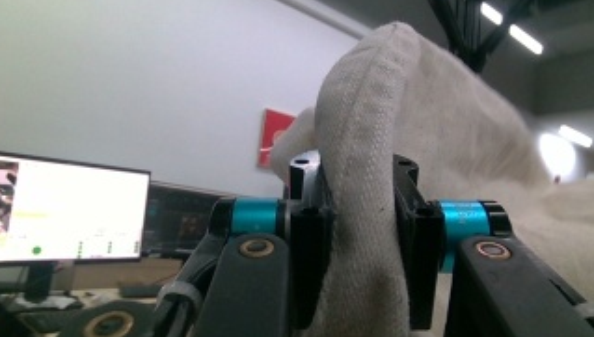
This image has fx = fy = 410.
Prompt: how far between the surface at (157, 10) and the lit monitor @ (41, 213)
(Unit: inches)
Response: 77.8 inches.

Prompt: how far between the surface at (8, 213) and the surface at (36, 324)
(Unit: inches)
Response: 14.6 inches.

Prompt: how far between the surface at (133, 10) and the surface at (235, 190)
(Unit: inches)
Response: 58.4 inches.

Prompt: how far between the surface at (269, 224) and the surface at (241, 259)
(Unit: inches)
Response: 0.7 inches.

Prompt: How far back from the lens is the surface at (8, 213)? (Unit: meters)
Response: 1.316 meters.

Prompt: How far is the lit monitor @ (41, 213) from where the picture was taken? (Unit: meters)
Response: 1.380 meters.

